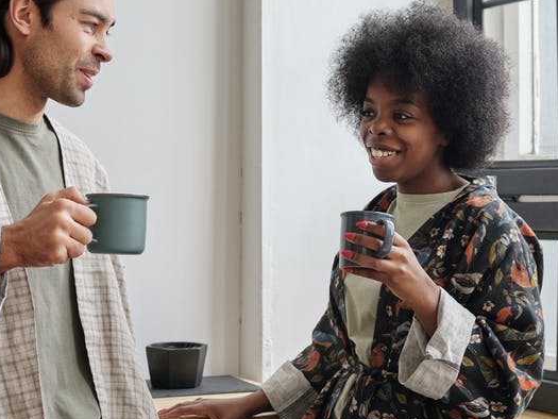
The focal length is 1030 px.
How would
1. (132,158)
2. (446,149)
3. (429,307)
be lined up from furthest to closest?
1. (132,158)
2. (446,149)
3. (429,307)

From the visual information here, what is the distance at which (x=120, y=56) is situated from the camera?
2.51 meters

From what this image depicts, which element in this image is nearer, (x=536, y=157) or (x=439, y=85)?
(x=439, y=85)

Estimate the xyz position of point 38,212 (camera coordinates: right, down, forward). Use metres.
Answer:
(-0.34, 0.00, 1.50)

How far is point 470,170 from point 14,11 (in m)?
0.88

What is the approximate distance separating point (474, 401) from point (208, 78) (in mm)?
1268

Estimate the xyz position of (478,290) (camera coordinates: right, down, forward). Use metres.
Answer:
(0.34, 0.14, 1.73)

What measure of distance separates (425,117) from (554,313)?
2.98ft

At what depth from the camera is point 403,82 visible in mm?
1890

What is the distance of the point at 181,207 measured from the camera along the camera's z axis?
2591 millimetres

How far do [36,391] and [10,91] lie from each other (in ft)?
1.66

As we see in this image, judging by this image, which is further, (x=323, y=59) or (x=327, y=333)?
(x=323, y=59)

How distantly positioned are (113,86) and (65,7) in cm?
74

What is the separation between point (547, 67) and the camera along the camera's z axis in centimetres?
264

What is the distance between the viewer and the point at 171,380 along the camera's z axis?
234 centimetres

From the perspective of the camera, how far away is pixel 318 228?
2687 millimetres

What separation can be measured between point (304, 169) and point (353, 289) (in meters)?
0.76

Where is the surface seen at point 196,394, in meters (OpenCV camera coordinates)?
(-0.19, 0.41, 2.34)

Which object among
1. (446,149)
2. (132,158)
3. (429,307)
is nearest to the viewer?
(429,307)

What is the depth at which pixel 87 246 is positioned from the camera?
5.01 ft

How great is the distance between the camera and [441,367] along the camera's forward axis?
5.30ft

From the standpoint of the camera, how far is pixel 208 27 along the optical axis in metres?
2.63

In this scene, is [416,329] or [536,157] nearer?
[416,329]
